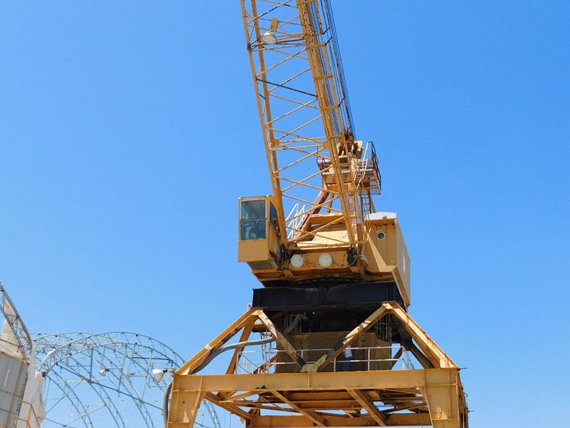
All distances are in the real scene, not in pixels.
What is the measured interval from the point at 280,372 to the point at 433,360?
21.0 ft

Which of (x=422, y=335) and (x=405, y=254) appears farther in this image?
(x=405, y=254)

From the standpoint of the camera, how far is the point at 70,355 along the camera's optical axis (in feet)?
118

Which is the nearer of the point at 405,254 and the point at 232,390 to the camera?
the point at 232,390

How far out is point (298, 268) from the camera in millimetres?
24301

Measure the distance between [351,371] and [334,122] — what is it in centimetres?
895

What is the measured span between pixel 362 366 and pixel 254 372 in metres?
4.27

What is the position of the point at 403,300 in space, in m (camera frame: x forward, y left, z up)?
(24.67, -4.60, -3.34)

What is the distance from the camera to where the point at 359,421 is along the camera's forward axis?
26.6m

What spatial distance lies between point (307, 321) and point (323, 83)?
29.9 ft

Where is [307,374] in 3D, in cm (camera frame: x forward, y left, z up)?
(2101, -78, -517)

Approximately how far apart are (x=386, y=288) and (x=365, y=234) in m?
2.16

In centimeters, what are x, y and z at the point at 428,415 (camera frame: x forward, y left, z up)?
(2333, -529, -736)

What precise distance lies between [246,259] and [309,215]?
3841 millimetres

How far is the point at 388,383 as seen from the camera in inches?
784

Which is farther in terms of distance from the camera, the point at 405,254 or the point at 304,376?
the point at 405,254

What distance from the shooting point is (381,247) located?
953 inches

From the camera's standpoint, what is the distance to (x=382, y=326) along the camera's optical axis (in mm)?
24580

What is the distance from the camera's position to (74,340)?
117 ft

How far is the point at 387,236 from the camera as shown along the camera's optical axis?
24465 mm

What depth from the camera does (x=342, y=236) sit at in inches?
989
